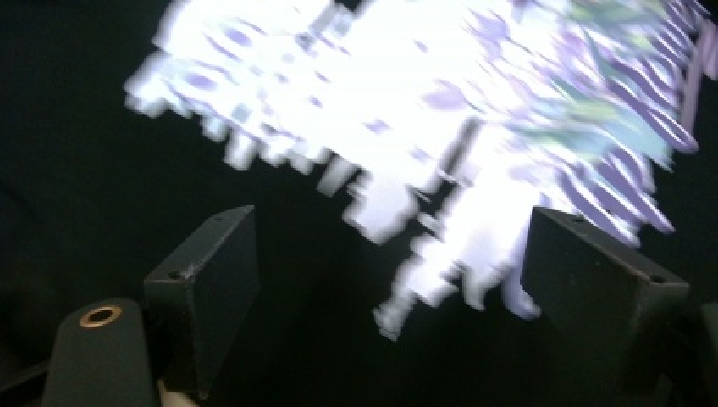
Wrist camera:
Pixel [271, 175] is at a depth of 14.3 centimetres.
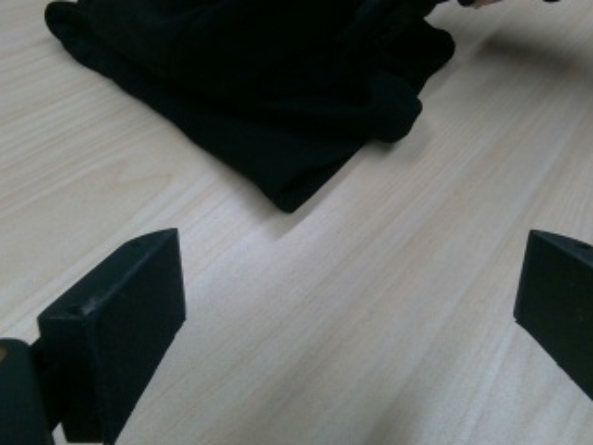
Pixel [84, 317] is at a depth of 6.3 centimetres.
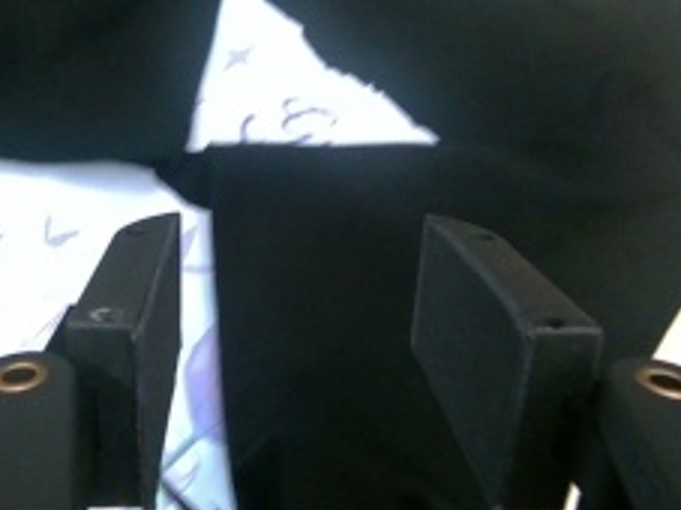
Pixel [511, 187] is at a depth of 22.2 centimetres.
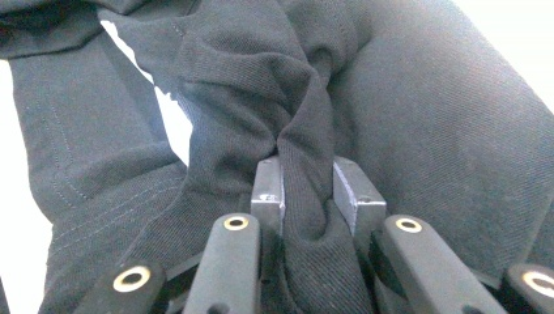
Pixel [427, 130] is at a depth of 9.6 centimetres.
